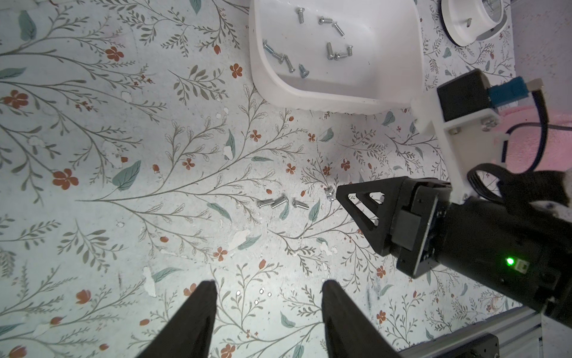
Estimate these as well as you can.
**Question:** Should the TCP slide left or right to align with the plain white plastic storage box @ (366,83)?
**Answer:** Right

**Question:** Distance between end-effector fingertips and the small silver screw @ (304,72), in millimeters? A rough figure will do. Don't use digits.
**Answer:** Two hundred sixty-three millimetres

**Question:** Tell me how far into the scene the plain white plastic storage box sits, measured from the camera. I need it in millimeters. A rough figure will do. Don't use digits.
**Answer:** Three hundred thirteen millimetres

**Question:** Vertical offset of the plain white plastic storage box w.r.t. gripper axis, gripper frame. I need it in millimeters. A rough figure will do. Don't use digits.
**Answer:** Sixty-nine millimetres up

